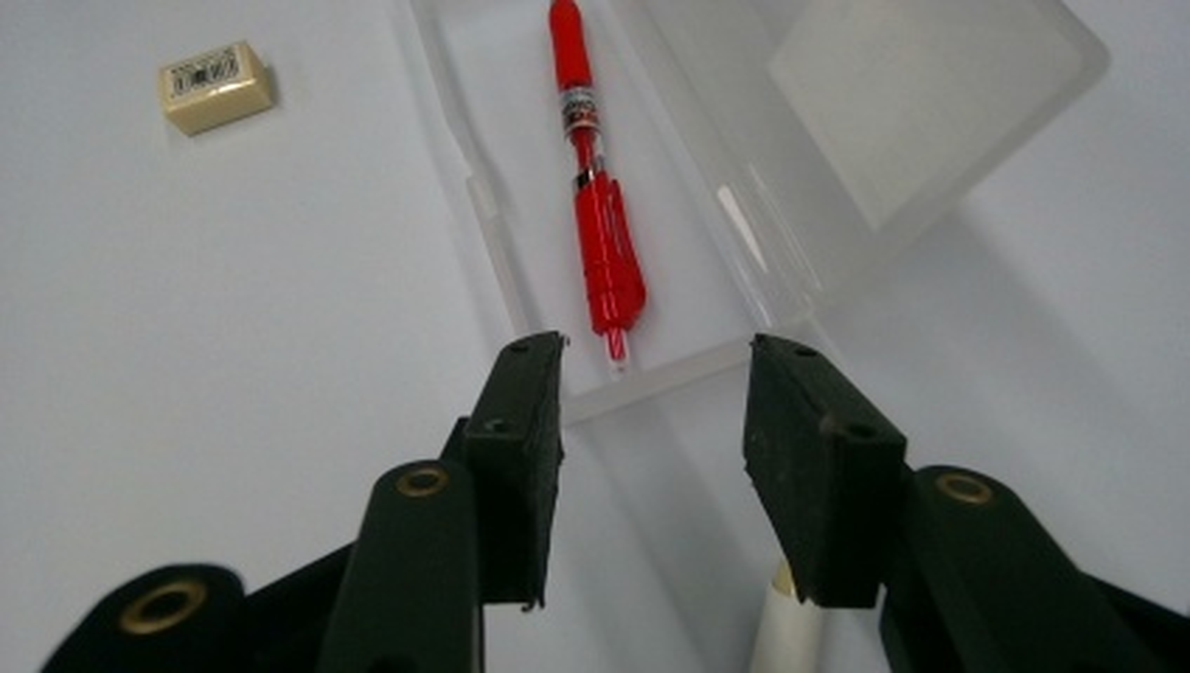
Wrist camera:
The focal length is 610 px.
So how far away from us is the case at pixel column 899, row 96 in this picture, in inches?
Close to 4.9 inches.

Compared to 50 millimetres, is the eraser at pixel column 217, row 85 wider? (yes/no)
No.

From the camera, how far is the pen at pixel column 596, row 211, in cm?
Close to 17.6 centimetres.

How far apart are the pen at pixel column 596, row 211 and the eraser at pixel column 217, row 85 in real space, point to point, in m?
That's roughly 0.142 metres.

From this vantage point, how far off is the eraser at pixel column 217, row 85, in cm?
20.7 centimetres from the camera.

